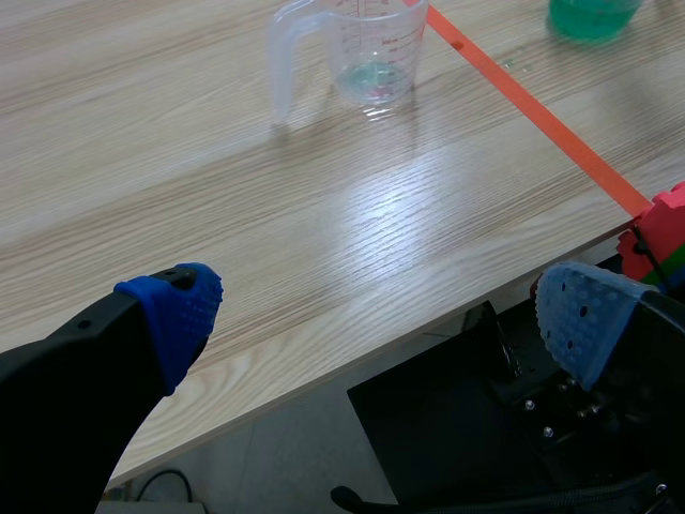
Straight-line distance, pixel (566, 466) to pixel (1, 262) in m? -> About 0.522 m apart.
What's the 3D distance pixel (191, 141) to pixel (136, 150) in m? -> About 0.048 m, straight-line.
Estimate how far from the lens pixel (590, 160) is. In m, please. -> Somewhere near 0.321 m.
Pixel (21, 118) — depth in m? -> Looks like 0.390 m.
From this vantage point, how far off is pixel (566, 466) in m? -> It's roughly 0.408 m from the lens.
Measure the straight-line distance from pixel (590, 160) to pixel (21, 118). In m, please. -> It comes to 0.499 m.
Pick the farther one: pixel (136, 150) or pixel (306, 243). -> Pixel (136, 150) is further.
